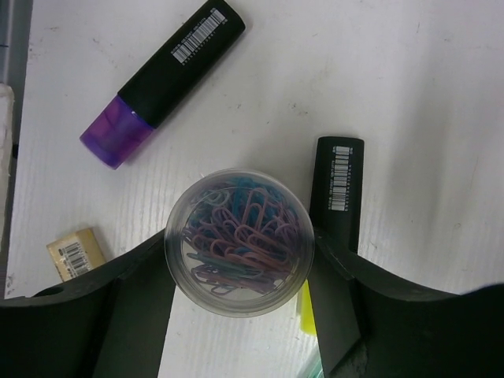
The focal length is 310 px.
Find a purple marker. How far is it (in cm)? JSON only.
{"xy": [142, 104], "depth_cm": 15.9}
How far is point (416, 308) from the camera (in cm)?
4.7
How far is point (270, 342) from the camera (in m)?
0.18
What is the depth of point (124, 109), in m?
0.16
